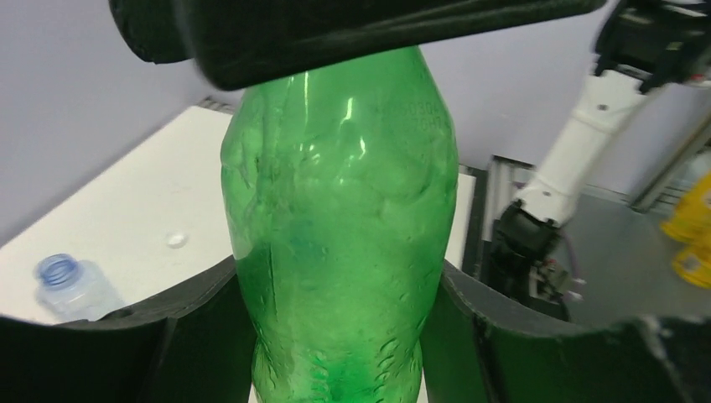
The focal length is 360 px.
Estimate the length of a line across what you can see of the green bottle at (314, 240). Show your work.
Real size ≈ 5.5 cm
Endpoints: (234, 253), (452, 218)
Apparent size = √((452 - 234)² + (253 - 218)²) = 221 px
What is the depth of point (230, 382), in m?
0.10
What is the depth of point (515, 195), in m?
0.75
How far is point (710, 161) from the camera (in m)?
0.71
